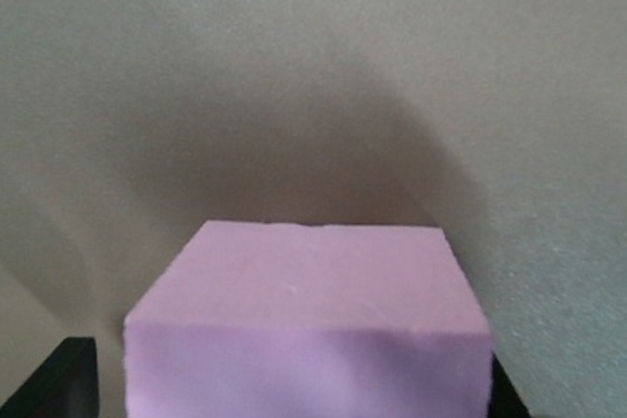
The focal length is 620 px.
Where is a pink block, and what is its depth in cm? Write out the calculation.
Position in the image: (309, 364)
Endpoints: (125, 368), (490, 368)
Size in pixels = 490 - 125 = 365 px
Physical size ≈ 6.2 cm
Depth = focal length * physical size / size in pixels = 620 * 6.2 / 365 = 10.5 cm
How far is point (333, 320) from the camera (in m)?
0.105
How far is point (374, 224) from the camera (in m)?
0.160
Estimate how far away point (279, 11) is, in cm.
15.2
